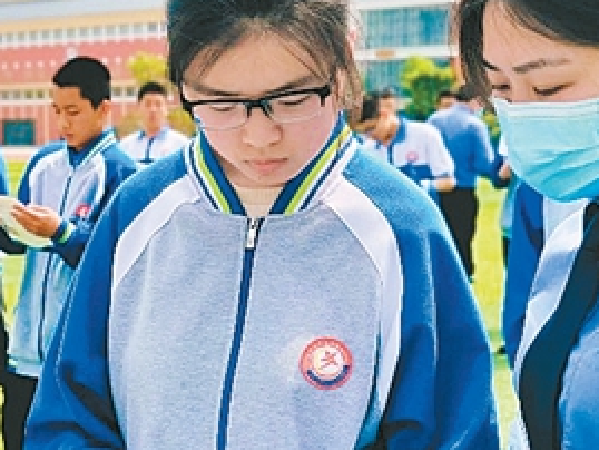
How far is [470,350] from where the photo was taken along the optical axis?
1556 mm

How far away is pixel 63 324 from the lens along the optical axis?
167 centimetres

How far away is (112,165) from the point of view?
16.6ft

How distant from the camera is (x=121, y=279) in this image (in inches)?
63.8

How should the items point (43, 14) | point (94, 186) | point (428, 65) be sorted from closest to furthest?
point (94, 186)
point (428, 65)
point (43, 14)

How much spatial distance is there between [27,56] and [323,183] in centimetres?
5783

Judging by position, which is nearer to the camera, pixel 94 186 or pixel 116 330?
pixel 116 330

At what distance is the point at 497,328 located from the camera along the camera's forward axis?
922 centimetres

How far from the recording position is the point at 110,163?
507cm

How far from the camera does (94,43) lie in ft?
183

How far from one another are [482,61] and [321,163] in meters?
0.34

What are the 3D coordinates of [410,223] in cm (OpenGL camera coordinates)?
(16, 0, -157)

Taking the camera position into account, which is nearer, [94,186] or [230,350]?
[230,350]

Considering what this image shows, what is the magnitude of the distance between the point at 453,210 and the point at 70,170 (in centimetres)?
587

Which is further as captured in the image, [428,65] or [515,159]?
[428,65]

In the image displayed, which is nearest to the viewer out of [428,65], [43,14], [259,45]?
[259,45]

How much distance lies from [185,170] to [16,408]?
3.35 metres

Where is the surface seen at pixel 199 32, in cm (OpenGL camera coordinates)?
(-14, 27, -150)

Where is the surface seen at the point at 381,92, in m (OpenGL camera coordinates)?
(0.73, 1.19, -9.84)

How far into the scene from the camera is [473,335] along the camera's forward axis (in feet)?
5.13

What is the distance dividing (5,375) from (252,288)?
3.57m

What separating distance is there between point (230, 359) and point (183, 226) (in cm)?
22

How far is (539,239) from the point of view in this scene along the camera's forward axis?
5.32 m
